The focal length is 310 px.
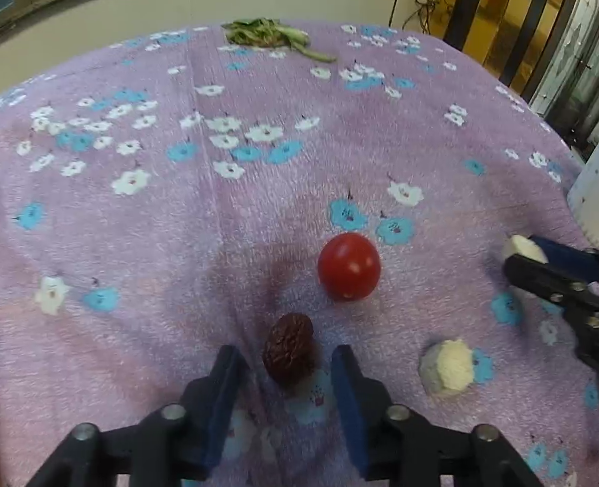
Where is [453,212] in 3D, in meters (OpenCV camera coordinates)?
(0.105, -0.023, 0.192)

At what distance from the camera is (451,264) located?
0.167 m

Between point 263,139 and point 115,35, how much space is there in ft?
3.273

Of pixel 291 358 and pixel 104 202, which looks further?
pixel 104 202

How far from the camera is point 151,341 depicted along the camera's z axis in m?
0.121

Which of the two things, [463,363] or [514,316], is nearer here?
[463,363]

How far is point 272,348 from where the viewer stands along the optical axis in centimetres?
11.6

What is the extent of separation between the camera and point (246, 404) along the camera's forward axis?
112mm

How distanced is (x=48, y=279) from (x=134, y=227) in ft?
0.196

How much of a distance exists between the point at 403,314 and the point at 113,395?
144mm

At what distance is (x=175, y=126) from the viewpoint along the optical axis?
21.5cm

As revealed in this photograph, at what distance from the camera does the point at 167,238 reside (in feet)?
0.505

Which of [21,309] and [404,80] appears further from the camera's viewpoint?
[404,80]

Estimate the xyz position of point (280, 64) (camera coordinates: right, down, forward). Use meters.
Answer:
(-0.018, -0.196, 0.294)

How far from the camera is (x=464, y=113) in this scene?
0.963 feet

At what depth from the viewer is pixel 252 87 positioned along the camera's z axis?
0.257 meters

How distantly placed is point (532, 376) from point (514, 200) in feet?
0.492

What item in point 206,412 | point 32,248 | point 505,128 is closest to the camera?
point 206,412

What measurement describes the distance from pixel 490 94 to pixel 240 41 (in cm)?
35.7

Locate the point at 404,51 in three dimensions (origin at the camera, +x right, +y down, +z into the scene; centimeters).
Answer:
(16.5, -30.2, 39.1)

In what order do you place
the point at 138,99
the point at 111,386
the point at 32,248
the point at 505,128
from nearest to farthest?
the point at 111,386 → the point at 32,248 → the point at 138,99 → the point at 505,128

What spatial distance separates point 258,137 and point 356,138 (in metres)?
0.073

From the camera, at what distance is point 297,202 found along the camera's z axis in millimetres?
175
